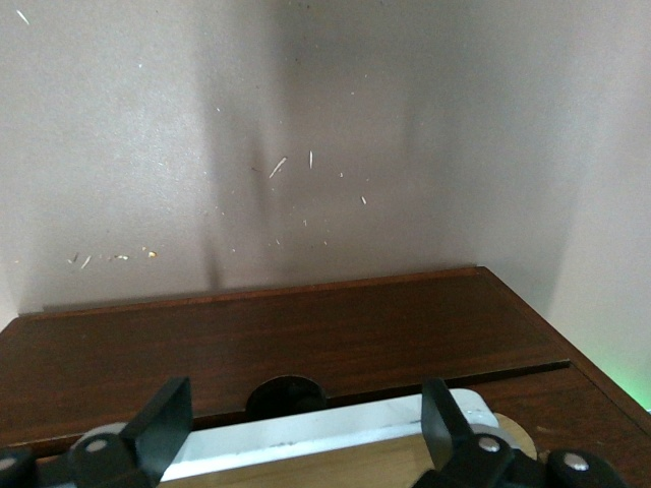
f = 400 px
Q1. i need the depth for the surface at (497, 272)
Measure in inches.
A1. 13.0

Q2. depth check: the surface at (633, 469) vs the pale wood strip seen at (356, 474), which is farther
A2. surface at (633, 469)

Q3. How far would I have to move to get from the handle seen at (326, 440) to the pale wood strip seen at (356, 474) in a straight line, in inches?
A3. 0.8

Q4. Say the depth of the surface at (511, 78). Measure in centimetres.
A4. 26.4

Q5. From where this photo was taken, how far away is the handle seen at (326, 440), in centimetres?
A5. 13.8

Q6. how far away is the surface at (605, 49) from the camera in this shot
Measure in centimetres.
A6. 26.8

